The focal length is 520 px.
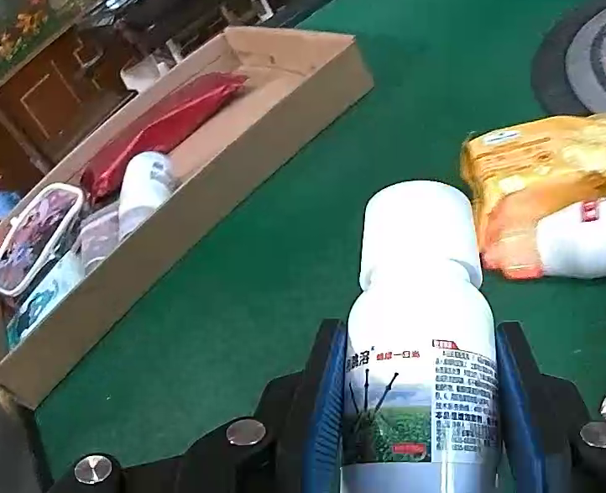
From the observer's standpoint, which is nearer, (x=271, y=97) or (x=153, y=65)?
(x=271, y=97)

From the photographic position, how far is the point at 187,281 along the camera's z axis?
0.909 ft

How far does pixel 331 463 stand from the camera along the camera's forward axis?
0.092m

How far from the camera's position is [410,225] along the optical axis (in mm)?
121

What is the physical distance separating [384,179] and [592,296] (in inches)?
4.94

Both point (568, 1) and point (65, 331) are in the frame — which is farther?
point (568, 1)

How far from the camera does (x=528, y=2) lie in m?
0.320

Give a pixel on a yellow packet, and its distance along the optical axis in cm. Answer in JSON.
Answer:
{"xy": [541, 175], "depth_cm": 16.7}

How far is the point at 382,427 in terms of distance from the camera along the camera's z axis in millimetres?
95

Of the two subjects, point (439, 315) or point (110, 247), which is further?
point (110, 247)

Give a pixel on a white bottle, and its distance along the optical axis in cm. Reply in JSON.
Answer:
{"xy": [424, 377], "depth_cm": 9.7}

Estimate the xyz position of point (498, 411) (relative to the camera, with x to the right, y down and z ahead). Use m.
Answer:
(0.039, 0.035, 0.099)

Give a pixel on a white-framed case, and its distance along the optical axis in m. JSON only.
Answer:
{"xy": [33, 238], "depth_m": 0.346}

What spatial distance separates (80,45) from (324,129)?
9.509 feet

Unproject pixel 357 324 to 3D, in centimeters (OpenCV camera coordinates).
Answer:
(1.2, 1.7, 11.3)

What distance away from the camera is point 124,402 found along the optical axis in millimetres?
238

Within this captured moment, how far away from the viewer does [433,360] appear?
98mm

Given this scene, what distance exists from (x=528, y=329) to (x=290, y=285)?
0.362 feet

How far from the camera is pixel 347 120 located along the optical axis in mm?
313

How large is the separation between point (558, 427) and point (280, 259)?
18.6cm

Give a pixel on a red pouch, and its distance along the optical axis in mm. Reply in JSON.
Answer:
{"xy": [172, 125], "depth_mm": 386}
